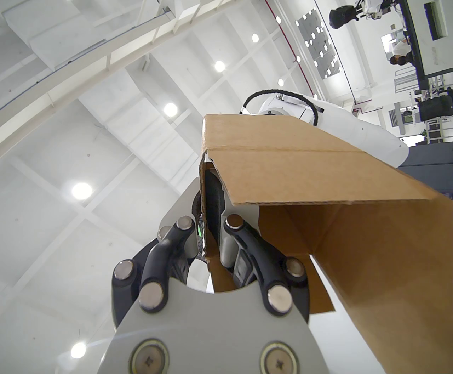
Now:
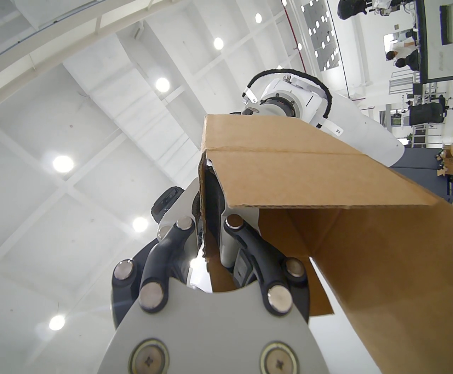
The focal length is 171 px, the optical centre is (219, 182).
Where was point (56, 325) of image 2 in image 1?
[77, 353]
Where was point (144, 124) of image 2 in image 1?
[155, 147]
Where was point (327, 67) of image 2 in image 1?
[329, 74]
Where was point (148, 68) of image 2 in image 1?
[156, 96]
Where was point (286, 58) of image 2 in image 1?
[286, 71]
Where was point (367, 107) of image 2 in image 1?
[375, 108]
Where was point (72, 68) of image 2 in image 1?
[87, 102]
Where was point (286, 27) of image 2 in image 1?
[282, 42]
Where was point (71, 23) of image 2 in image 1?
[84, 62]
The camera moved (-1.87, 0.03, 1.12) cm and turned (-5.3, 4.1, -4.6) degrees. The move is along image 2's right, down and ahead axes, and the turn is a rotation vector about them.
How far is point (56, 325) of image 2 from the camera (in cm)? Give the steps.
Same point in image 1: (77, 353)
Lens distortion: too large to triangulate
Estimated depth ≈ 301.6 cm
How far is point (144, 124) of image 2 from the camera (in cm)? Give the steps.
Same point in image 1: (155, 147)
Lens distortion: small
With the camera's turn undone = (155, 147) rotated by (5.3, -4.1, 4.6) degrees = (143, 123)
Shift in x = 143 - 144 = -1 px, too small to triangulate
Estimated depth ≈ 336.4 cm
